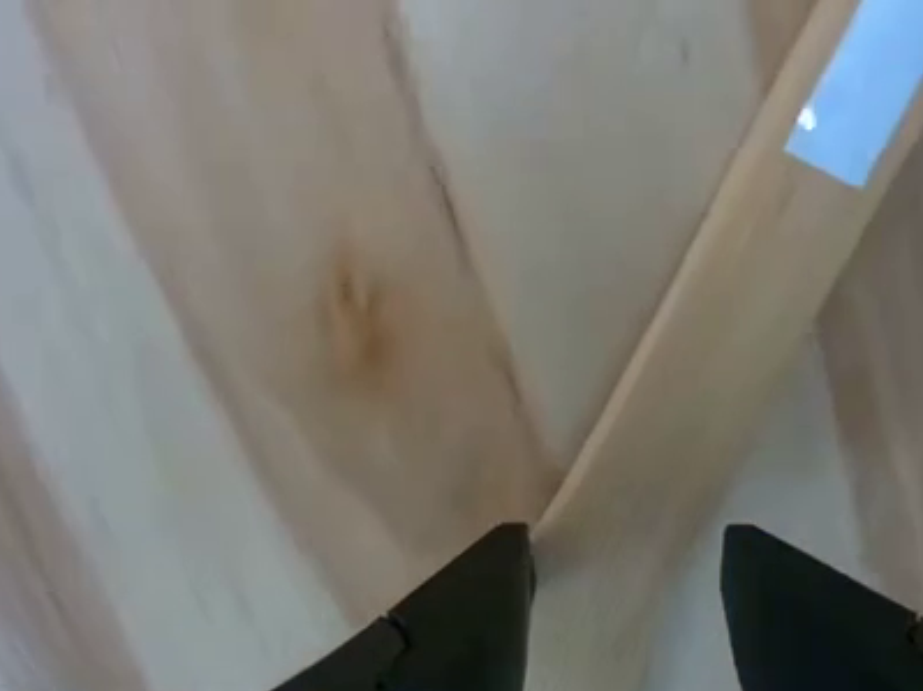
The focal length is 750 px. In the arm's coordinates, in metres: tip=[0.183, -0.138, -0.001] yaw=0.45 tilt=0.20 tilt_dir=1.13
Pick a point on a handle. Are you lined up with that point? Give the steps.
Handle: at (715, 394)
Where the gripper would land: (625, 549)
Offset right in the picture ≈ 0.013 m
Offset up in the picture ≈ 0.024 m
Picture right, in the arm's axes = (cos(yaw), sin(yaw)) = (cos(0.45), sin(0.45)) = (0.900, 0.435)
Picture up, in the arm's axes = (-sin(yaw), cos(yaw)) = (-0.435, 0.900)
Move = offset right · picture right + offset up · picture up = 0.013 · (0.900, 0.435) + 0.024 · (-0.435, 0.900) = (0.001, 0.027) m
Goal = tip + move = (0.183, -0.138) + (0.001, 0.027) = (0.184, -0.111) m
Distance to move = √(0.001² + 0.027²) = 0.027 m
Lined up (within 0.02 m)? 0.027 ≥ 0.02, so no
